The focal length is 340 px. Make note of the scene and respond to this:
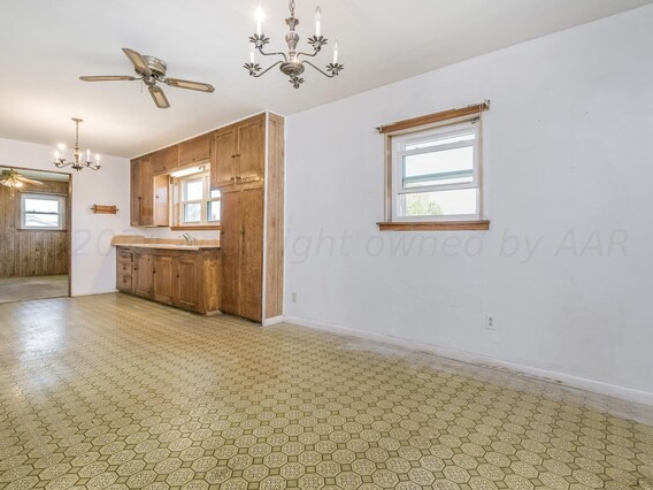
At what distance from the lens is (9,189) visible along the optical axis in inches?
344

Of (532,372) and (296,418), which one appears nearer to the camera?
(296,418)

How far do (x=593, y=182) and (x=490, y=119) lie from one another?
0.95 metres

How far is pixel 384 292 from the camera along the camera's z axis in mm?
3587

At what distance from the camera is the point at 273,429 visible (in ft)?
6.40

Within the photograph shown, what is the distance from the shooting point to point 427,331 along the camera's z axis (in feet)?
10.8

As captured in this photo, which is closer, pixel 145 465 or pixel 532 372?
pixel 145 465

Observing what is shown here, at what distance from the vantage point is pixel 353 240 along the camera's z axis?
385 cm

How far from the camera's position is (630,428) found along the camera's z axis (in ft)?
6.44

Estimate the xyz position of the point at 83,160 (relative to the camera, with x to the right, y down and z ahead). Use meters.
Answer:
(-4.50, -1.57, 6.33)

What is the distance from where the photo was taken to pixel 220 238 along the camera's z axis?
4955 millimetres

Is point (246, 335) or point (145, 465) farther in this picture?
point (246, 335)

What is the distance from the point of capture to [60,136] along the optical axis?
17.7 feet

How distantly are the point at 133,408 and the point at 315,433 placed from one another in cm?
120

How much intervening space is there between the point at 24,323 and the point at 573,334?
5.93 meters

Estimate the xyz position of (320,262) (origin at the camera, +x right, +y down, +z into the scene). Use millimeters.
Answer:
(-73, 219, 4162)

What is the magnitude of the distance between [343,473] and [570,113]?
115 inches

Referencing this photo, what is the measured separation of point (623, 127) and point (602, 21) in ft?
2.63

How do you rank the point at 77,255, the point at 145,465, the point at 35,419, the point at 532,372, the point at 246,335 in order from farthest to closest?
the point at 77,255 → the point at 246,335 → the point at 532,372 → the point at 35,419 → the point at 145,465

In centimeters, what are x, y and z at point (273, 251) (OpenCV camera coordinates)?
(-69, 8, 439)

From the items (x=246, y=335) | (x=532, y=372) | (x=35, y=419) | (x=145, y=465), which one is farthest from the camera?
(x=246, y=335)

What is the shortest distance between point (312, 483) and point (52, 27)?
141 inches

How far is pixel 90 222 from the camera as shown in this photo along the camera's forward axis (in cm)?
651
